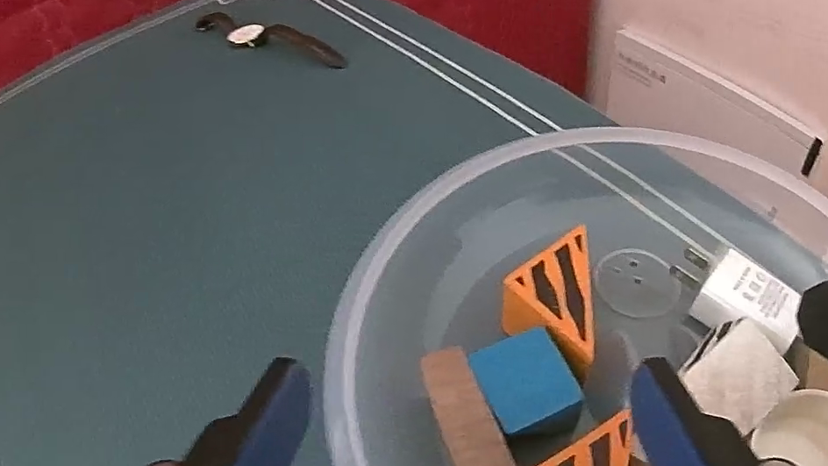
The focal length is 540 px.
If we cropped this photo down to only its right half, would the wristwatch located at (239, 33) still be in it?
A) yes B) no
B
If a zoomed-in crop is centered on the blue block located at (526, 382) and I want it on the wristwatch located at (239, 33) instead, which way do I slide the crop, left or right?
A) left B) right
A
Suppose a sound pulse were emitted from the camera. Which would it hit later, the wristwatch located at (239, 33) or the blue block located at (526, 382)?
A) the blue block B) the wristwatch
B
